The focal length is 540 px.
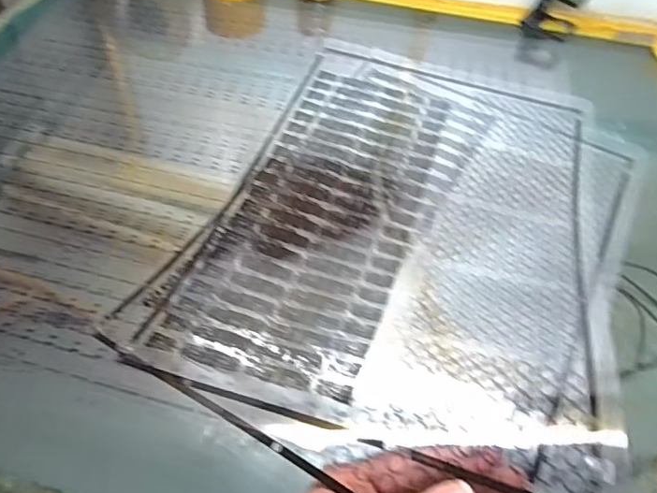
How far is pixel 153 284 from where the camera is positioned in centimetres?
38.4

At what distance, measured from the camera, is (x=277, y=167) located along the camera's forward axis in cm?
46.7

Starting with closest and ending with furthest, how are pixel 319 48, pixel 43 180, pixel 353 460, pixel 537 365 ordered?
1. pixel 353 460
2. pixel 537 365
3. pixel 43 180
4. pixel 319 48

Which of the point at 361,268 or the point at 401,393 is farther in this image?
the point at 361,268

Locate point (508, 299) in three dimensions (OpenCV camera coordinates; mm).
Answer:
(119, 34, 379)

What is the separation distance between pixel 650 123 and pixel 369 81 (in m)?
0.439

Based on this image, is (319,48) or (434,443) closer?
(434,443)

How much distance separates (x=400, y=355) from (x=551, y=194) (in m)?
0.229

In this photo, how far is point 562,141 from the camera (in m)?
0.519

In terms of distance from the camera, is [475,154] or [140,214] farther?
[475,154]

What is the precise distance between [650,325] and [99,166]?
0.561m

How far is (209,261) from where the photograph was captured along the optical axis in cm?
40.3

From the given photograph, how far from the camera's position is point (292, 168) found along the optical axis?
466mm

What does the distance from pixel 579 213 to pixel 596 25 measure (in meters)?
0.313

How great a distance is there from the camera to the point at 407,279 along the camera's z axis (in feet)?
1.301

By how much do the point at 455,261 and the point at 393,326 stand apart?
0.284 ft

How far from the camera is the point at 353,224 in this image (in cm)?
43.5

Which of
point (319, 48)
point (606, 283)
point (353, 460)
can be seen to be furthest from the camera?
point (319, 48)

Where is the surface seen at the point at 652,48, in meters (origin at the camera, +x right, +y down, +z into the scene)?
(0.365, -0.227, 0.623)

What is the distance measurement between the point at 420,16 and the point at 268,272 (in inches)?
18.43

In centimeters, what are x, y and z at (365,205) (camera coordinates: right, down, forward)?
(3.0, -3.6, 45.1)

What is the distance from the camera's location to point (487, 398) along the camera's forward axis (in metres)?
0.309

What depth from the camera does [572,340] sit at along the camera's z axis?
0.344 meters
